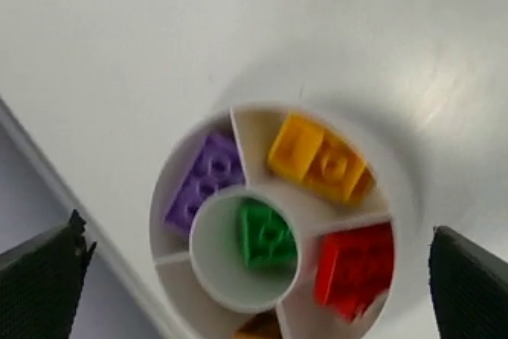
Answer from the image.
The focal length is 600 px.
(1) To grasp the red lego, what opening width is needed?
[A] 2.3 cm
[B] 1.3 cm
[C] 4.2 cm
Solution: C
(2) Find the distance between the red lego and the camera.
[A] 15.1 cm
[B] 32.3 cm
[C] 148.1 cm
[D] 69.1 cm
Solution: B
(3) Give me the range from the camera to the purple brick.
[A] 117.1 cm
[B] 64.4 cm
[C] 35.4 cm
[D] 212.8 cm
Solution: C
